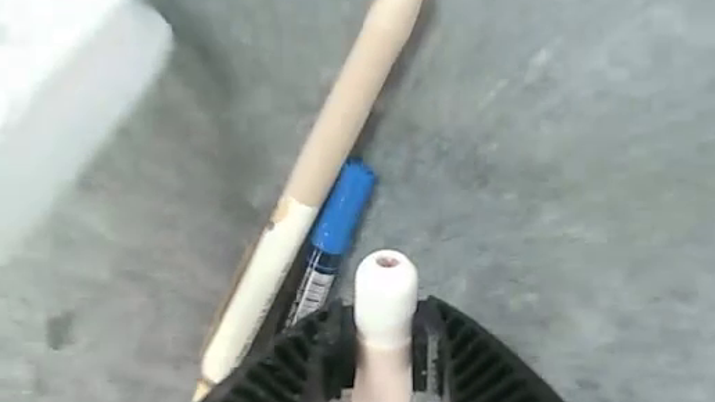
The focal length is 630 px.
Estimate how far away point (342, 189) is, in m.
0.170
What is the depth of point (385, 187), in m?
0.174
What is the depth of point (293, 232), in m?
0.175
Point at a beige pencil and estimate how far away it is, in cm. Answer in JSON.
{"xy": [388, 27], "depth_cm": 15.6}
